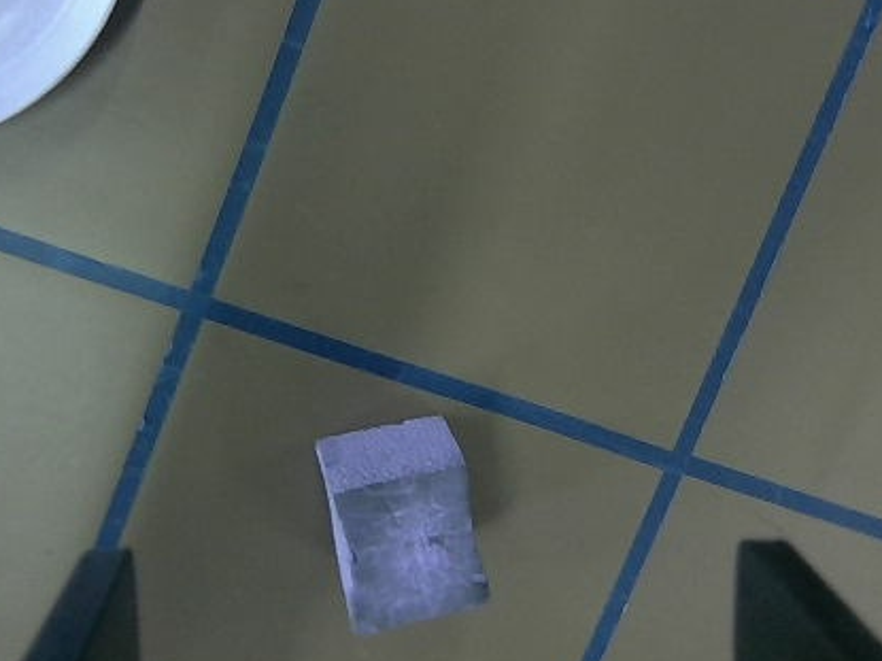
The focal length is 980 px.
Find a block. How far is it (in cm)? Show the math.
Pixel: (396, 479)
Edges: (384, 425), (421, 619)
Apparent size = √((421 - 384)² + (619 - 425)²) = 197 px
Actual size ≈ 8.2 cm
Depth = focal length × actual size / apparent size = 980 × 8.2 / 197 = 40.8 cm
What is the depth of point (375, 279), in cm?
44.0
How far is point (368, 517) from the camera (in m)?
0.39
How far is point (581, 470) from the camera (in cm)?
46.4
